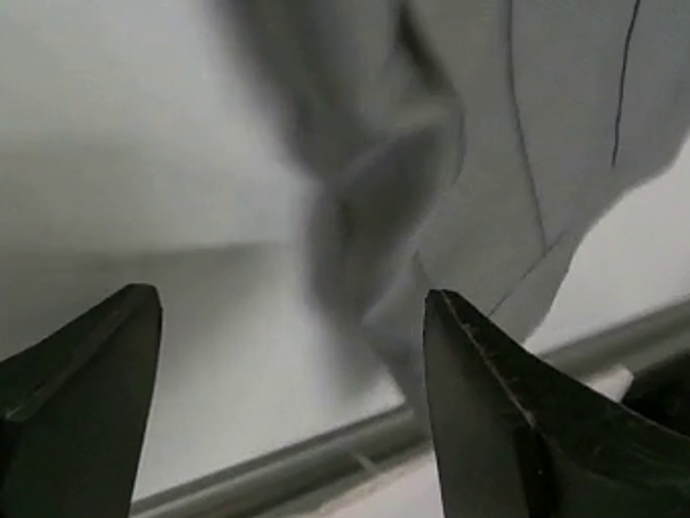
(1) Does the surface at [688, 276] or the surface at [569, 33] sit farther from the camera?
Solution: The surface at [688, 276]
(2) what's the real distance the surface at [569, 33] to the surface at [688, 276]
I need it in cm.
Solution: 29.9 cm
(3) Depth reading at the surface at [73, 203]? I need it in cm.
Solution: 13.2 cm
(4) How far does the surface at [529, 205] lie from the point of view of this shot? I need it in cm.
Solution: 19.4 cm
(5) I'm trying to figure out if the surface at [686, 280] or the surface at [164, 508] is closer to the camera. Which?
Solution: The surface at [164, 508]
